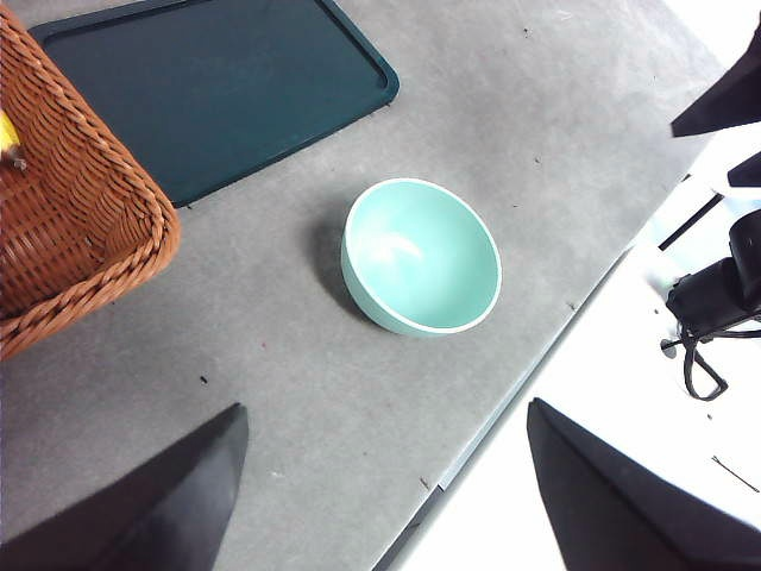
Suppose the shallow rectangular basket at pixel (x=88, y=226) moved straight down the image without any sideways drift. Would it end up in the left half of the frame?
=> yes
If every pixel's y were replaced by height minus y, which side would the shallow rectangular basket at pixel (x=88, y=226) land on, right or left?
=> left
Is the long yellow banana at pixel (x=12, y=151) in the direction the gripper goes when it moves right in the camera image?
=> no
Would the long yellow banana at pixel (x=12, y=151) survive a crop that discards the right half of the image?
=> yes
